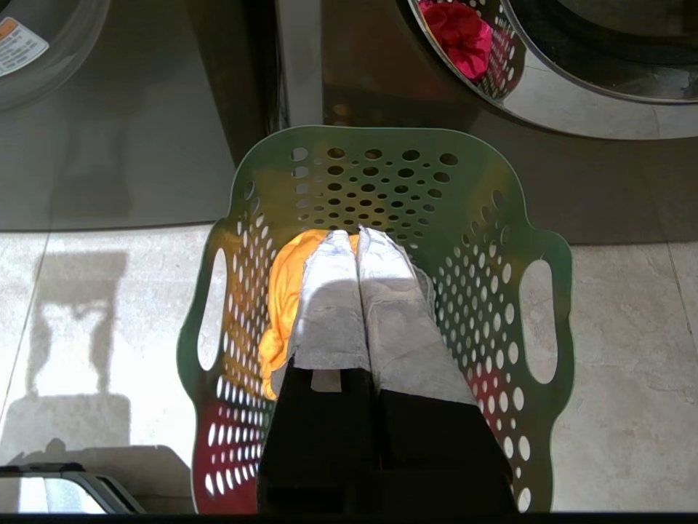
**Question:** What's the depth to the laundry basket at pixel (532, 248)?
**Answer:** around 16.1 in

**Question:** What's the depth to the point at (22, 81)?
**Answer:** around 17.5 in

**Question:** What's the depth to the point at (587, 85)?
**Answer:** around 16.2 in

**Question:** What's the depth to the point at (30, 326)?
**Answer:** around 26.1 in

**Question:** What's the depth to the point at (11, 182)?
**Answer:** around 22.9 in

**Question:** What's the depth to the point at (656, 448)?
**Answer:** around 25.8 in

